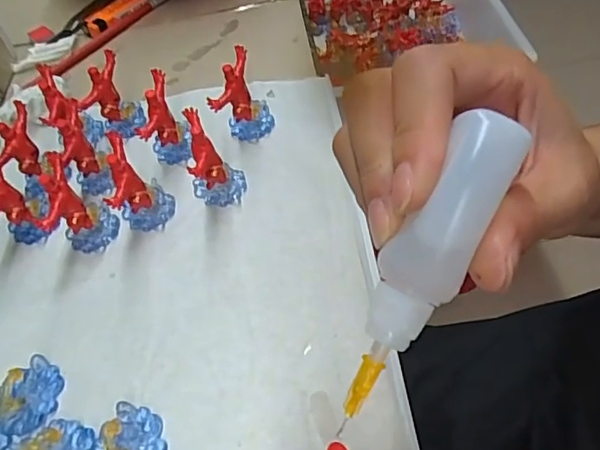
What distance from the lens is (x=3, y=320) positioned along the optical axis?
292 mm

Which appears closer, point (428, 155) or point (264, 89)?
point (428, 155)

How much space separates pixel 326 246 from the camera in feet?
0.961

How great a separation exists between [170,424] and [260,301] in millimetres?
73

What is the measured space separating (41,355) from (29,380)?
0.043ft

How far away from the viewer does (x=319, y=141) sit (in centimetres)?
35.2

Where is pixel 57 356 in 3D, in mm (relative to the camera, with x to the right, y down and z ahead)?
(-124, 68, 274)

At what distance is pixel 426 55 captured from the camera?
0.457ft

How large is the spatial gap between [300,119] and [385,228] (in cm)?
23.6

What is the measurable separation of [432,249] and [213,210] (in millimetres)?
212

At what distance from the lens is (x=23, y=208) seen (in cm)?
31.5

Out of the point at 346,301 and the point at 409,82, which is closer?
the point at 409,82

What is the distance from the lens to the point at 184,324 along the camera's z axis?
277 mm

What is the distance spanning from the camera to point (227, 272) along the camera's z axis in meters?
0.291

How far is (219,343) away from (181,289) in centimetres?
4.1

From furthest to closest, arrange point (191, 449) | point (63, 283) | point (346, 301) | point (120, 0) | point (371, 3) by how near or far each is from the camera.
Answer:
point (371, 3), point (120, 0), point (63, 283), point (346, 301), point (191, 449)

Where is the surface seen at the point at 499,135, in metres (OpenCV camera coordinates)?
(0.050, -0.023, 0.131)

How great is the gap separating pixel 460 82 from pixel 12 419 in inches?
9.62

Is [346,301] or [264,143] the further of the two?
[264,143]

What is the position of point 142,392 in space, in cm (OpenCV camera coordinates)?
(-7.6, 8.1, 25.6)

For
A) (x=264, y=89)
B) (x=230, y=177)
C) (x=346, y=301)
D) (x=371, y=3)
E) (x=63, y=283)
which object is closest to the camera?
(x=346, y=301)

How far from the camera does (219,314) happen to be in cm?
27.7

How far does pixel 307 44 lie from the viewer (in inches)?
16.74
